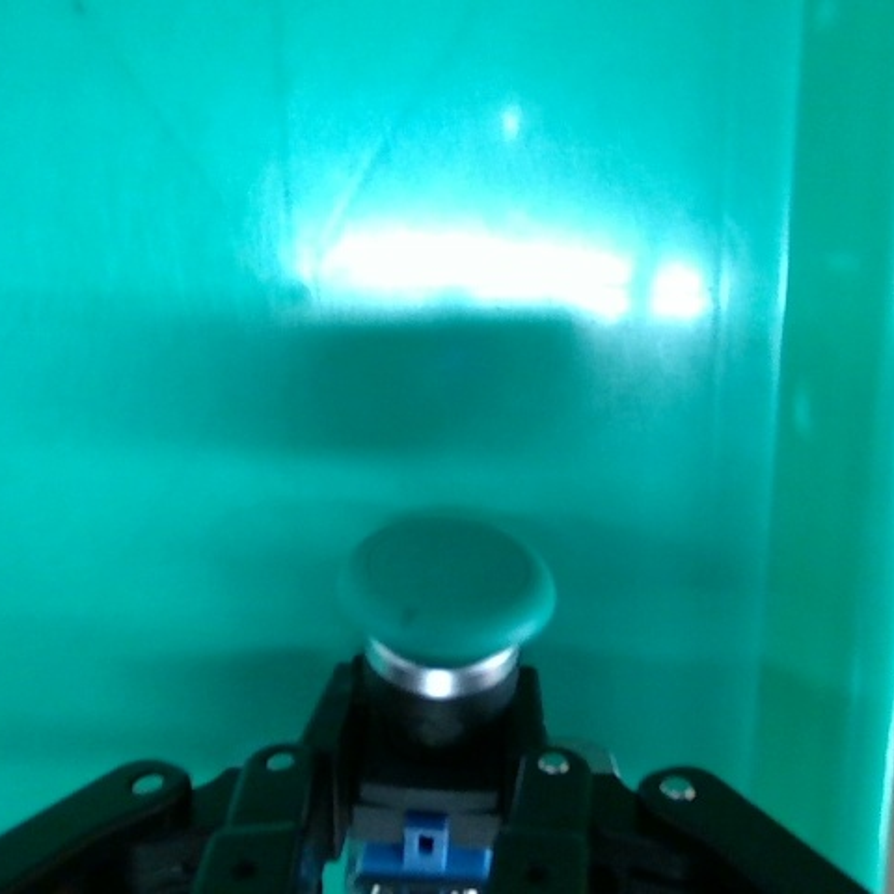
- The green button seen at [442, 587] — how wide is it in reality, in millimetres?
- 39 mm
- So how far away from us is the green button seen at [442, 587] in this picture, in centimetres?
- 13.1 cm
